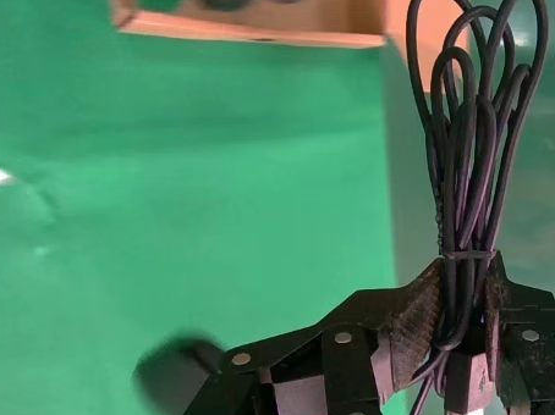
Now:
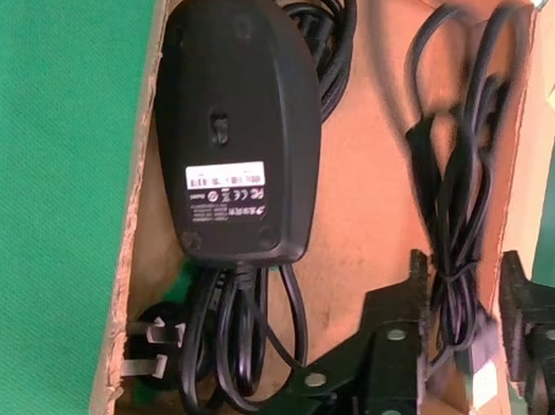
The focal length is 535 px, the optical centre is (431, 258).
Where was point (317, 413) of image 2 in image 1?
on the gripper
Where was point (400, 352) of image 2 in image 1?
on the gripper
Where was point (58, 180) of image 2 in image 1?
out of view
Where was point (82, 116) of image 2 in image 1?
out of view
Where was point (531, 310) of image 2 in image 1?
on the gripper
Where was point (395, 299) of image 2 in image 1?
on the gripper
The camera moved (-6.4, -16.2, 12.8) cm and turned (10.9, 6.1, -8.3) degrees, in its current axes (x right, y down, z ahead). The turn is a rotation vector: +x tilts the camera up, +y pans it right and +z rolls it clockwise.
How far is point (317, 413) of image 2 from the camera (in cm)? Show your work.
Same point in image 1: it moves with the camera, so can't triangulate
Depth ~ 9.3 cm
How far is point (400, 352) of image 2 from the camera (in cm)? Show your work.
Same point in image 1: it moves with the camera, so can't triangulate
Depth ~ 10.7 cm
